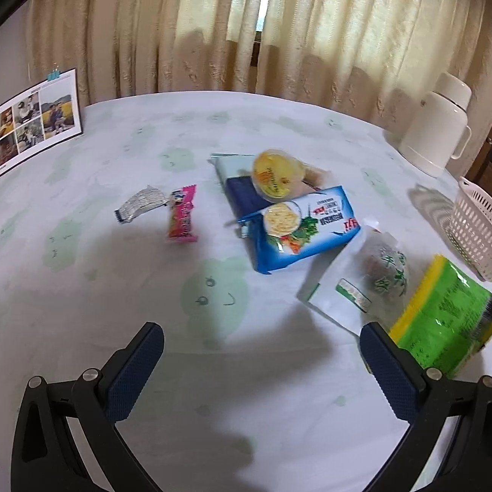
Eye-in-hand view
Which way does the blue cracker pack slide in the picture if it's pulled toward the silver wrapper, right or left?

left

Were the wrist camera rolled upside down about its lens axis, would the silver wrapper show up to the right or left of the blue cracker pack?

right

